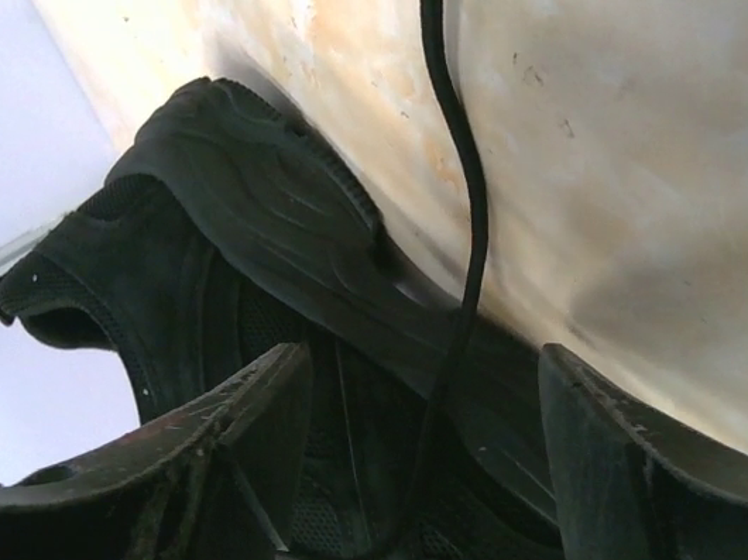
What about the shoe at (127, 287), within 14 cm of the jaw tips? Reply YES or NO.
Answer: YES
